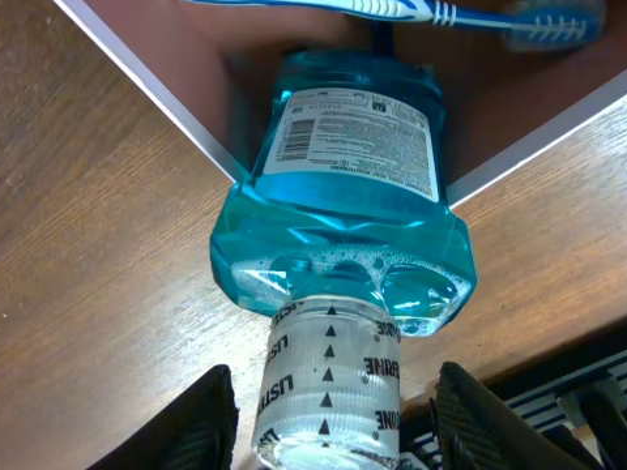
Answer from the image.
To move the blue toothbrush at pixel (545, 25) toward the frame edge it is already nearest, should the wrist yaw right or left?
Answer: Left.
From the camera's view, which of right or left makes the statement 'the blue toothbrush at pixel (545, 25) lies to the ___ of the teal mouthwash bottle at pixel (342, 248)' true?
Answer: Right.
